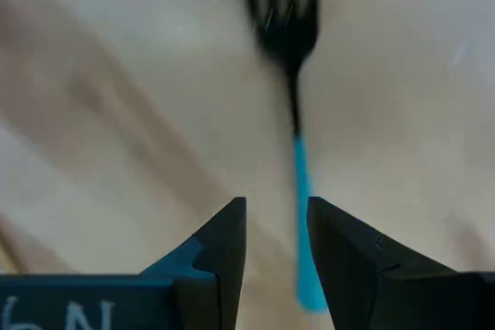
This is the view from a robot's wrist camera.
Q1. The teal-handled fork located at (298, 144), left or right of the fingertips, and how much (m)? Just the number. Use signs: + is right.
A1. 0.006

Q2. How far is the teal-handled fork located at (298, 144) from me, looking through this camera (m)? Just the number.
A2. 0.116

Q3. vertical offset, wrist-cam image, gripper line to the teal-handled fork located at (298, 144)
Measure in m. Just the number. Use signs: + is up.
A3. 0.021

